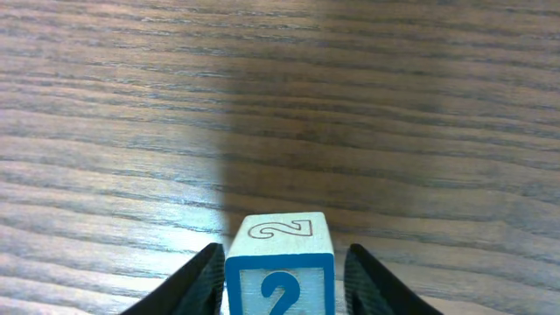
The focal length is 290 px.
Please compare the spot at pixel <529, 118> and the spot at pixel <83, 303> and say which is nearer to the camera.
A) the spot at pixel <529, 118> B) the spot at pixel <83, 303>
-> A)
Tell me the distance from the viewpoint to the spot at pixel <411, 165>.
A) 0.100 m B) 0.187 m C) 0.053 m
-> A)
How far away from the viewer does the spot at pixel <165, 191> sit?
A) 0.107 m B) 0.215 m
-> A)
Give me the depth of the spot at pixel <286, 25>.
A) 0.177 m B) 0.329 m C) 0.095 m
-> C)
How far is the spot at pixel <525, 95> from where the picture was taken?
A) 0.170 m B) 0.094 m
-> B)
Please report the distance between the lens and the spot at pixel <137, 75>.
A) 0.048 m B) 0.209 m C) 0.100 m D) 0.435 m
-> C)
Measure the straight-line distance from the spot at pixel <165, 191> to the spot at pixel <525, 95>.
A) 0.522 m B) 0.065 m C) 0.130 m D) 0.261 m
-> C)
